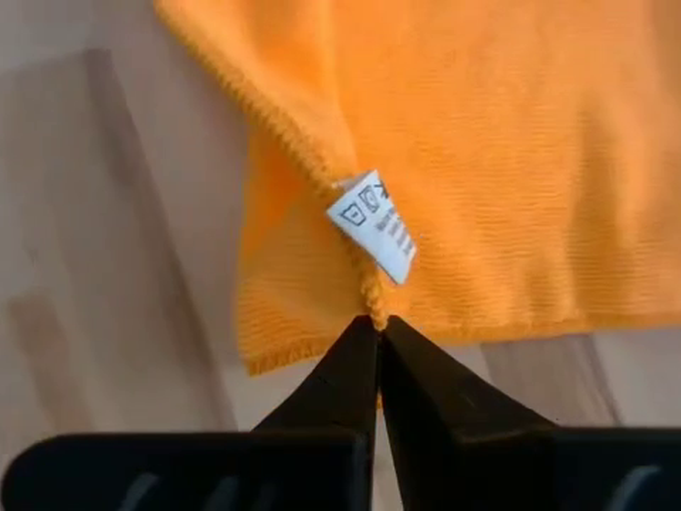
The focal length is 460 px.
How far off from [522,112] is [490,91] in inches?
0.52

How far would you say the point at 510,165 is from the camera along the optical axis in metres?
0.154

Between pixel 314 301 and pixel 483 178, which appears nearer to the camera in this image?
pixel 314 301

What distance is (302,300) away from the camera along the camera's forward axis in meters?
0.129

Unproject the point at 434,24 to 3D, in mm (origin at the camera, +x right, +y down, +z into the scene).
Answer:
(31, -77, 154)

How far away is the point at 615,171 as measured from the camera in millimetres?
157

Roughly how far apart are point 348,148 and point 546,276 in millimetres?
78

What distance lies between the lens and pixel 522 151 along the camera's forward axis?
155 millimetres

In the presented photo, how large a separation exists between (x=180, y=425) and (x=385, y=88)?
128 millimetres

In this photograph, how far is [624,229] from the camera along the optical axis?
0.507 ft

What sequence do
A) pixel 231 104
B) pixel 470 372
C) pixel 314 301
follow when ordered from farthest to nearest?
pixel 231 104
pixel 314 301
pixel 470 372

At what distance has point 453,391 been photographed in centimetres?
6.9

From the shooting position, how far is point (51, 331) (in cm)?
14.4

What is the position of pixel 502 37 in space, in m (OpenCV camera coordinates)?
(0.055, -0.074, 0.156)

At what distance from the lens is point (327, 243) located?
0.414ft

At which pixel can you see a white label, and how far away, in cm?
(373, 227), 11.6 cm

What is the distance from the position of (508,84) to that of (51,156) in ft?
0.492

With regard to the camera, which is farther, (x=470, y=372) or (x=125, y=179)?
(x=125, y=179)
